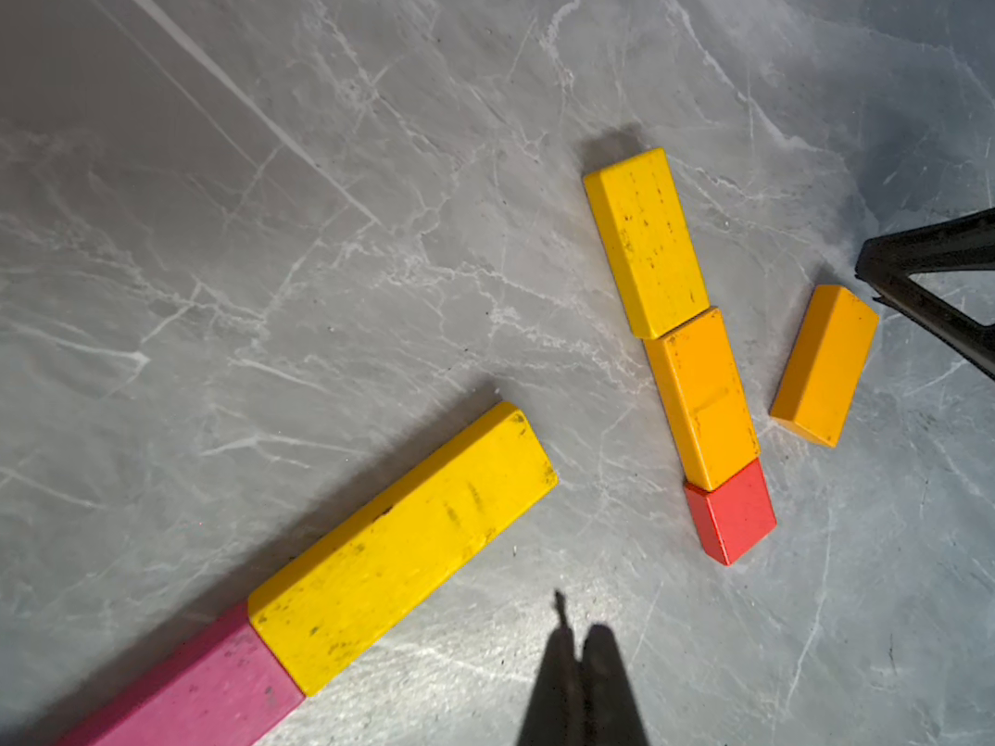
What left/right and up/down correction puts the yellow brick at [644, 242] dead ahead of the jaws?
2.0 cm right, 0.7 cm up
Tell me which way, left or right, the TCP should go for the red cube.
right
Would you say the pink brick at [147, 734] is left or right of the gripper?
left
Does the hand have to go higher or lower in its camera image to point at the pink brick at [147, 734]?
down
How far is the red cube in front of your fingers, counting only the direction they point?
12.2 cm
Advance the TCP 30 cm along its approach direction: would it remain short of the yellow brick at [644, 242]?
no
